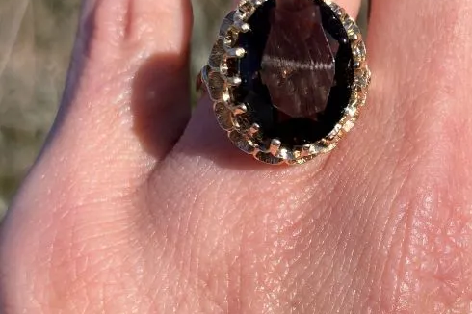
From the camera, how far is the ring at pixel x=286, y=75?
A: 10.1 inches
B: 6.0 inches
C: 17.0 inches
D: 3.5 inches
B
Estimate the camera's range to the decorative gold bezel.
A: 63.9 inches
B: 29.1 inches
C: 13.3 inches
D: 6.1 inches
D
